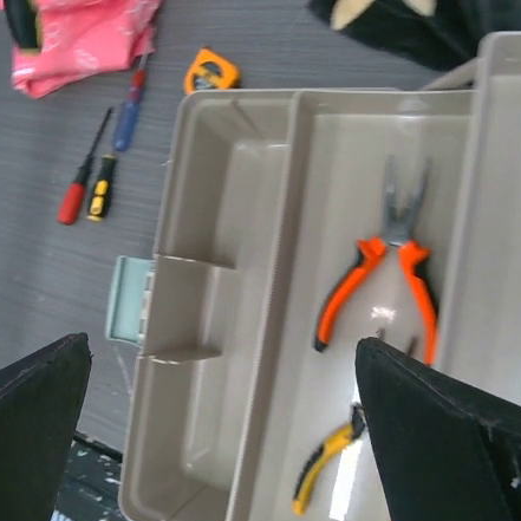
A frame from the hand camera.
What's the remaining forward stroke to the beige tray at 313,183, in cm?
22
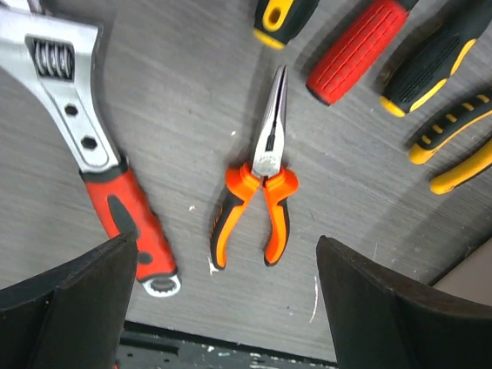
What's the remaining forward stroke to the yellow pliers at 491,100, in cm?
10
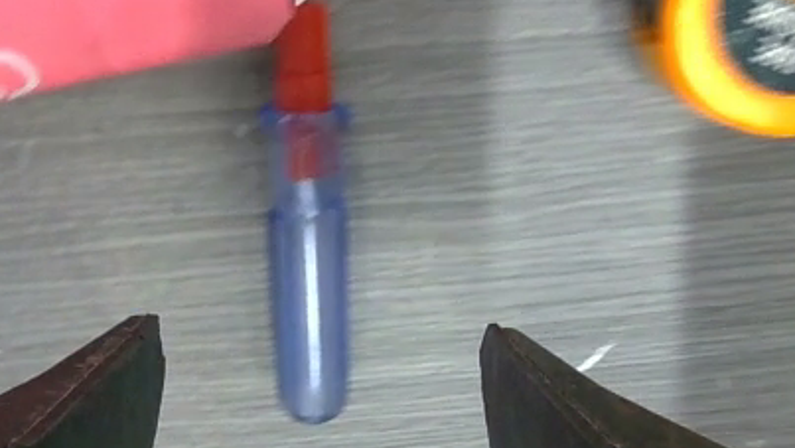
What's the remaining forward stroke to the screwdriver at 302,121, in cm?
5
